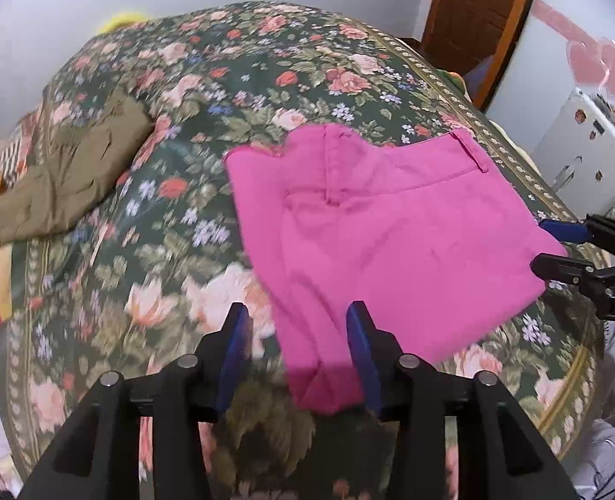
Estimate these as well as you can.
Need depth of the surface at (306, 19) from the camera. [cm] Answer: 39.0 cm.
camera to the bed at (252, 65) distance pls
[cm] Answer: 28.2 cm.
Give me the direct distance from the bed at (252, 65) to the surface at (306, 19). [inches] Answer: 9.8 in.
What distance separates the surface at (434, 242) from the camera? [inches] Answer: 6.0 in.
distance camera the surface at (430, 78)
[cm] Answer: 34.5 cm.
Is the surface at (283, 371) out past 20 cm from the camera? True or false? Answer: False.
